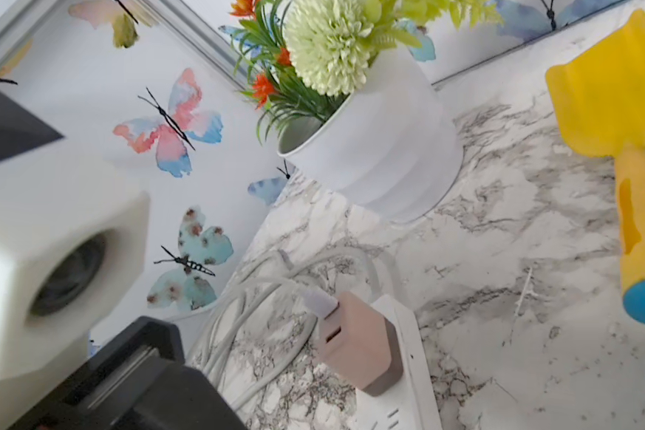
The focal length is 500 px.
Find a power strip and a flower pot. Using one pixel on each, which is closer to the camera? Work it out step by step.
Power strip: pixel (399, 420), depth ≈ 26.7 cm
Flower pot: pixel (385, 153), depth ≈ 36.6 cm
Comparison: 26.7 < 36.6
Answer: power strip
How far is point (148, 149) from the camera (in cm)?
73.1
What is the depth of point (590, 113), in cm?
31.5
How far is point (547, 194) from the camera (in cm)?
31.8
